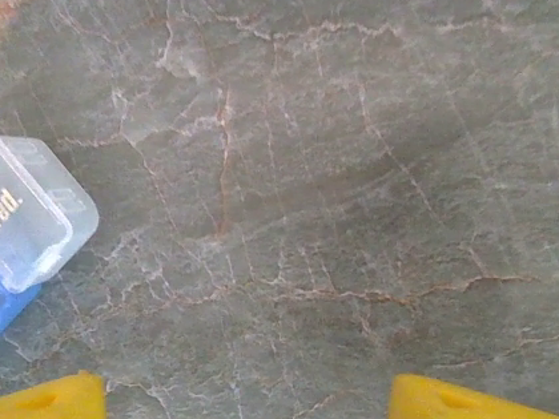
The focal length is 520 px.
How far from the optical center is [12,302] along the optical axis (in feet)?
0.477

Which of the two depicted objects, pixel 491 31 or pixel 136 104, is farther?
pixel 136 104

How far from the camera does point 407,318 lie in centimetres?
13.8

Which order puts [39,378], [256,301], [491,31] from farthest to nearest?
[39,378] → [256,301] → [491,31]

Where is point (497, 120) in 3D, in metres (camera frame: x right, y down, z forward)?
(0.052, -0.022, 0.129)

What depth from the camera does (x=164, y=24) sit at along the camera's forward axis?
0.147 meters

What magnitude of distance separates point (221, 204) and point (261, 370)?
49 millimetres

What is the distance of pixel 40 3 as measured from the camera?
0.155 m

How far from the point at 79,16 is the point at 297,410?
0.436 feet

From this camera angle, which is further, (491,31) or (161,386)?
(161,386)

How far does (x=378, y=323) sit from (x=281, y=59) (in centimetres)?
7.5

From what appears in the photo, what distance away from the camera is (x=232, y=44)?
0.467ft

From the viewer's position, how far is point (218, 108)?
0.145m

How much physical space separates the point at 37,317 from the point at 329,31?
0.127 m

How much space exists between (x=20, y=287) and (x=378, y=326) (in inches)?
3.90

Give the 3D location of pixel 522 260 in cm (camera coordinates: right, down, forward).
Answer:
(5.9, 1.2, 13.1)

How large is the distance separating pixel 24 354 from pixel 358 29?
0.481 feet

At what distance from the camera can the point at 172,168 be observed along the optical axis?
15.0 centimetres

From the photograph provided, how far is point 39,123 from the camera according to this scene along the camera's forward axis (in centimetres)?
15.9

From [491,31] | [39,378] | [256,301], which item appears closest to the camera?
[491,31]

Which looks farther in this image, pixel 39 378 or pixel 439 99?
pixel 39 378

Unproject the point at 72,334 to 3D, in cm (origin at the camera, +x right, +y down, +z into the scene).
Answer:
(-6.7, 4.0, 16.4)

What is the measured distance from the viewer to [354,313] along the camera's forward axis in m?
0.142
